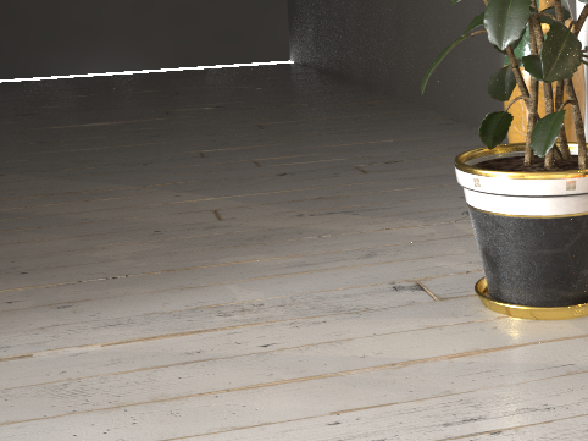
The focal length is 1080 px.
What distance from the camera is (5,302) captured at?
2468 mm

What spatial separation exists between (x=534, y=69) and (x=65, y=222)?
5.41ft

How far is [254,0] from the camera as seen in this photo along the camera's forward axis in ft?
27.4

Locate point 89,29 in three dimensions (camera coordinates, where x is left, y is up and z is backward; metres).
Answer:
(1.53, 1.43, -8.15)

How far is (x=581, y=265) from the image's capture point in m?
2.06

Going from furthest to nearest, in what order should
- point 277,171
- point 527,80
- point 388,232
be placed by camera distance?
point 277,171 → point 388,232 → point 527,80

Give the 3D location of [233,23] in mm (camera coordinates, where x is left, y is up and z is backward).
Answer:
(474, 1518, -8342)

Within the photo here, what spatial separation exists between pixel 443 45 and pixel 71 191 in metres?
1.96

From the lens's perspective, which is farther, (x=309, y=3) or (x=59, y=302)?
(x=309, y=3)

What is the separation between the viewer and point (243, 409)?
179 cm

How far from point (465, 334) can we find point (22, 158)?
279 cm

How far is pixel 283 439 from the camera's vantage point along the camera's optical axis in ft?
5.47

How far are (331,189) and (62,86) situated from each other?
4351 mm

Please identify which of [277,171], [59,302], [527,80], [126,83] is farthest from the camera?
[126,83]

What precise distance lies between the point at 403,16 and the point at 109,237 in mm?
2840

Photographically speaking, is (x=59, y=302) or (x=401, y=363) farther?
(x=59, y=302)

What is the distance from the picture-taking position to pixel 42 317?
2.34m

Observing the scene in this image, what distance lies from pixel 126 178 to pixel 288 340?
1876 mm

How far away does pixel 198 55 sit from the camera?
8.35 meters

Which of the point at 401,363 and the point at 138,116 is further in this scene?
the point at 138,116

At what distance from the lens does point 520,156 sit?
230cm

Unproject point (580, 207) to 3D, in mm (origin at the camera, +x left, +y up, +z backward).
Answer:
(-536, 22, -2005)

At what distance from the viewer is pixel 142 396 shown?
1875 millimetres
